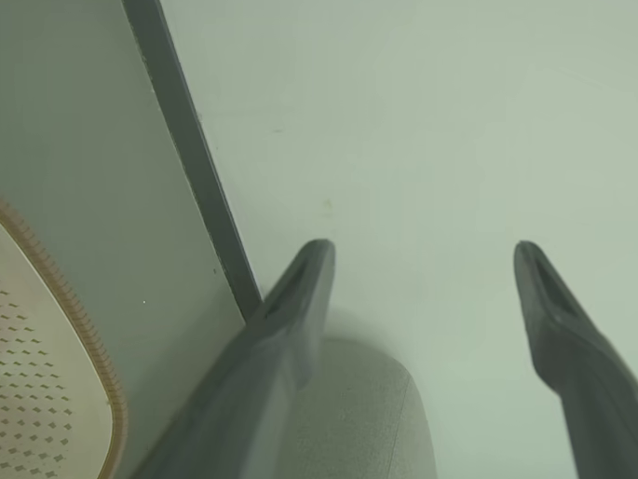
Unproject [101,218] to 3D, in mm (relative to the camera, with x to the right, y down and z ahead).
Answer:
(-253, -26, 602)

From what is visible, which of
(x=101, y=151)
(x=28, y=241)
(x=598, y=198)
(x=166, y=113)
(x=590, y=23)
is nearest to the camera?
(x=28, y=241)

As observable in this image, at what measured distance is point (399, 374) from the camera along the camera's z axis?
732 mm

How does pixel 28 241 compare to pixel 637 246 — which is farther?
pixel 637 246

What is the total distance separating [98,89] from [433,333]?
58.4 cm

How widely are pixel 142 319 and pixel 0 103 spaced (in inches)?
11.99

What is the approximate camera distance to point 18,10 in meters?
0.49

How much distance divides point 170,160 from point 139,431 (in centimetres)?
36.3

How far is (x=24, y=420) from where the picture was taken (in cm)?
46.7

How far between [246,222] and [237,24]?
0.972 ft

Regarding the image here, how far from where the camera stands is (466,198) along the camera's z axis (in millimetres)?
595

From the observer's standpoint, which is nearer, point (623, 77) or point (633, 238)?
point (623, 77)

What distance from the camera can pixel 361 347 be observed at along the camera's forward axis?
2.543ft

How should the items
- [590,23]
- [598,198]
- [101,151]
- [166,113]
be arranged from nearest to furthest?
[590,23], [598,198], [101,151], [166,113]

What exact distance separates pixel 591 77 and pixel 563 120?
0.190 ft

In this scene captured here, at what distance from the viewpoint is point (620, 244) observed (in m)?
0.55

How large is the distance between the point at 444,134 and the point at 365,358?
1.254ft

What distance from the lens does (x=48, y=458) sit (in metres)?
0.45

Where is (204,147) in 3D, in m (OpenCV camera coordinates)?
(-0.160, -0.133, 0.694)

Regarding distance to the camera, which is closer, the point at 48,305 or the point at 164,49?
the point at 48,305

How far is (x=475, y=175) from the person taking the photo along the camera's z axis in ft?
1.88

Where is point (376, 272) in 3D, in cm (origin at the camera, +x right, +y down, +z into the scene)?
(9.2, 5.3, 72.0)

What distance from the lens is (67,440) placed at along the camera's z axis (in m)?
0.45
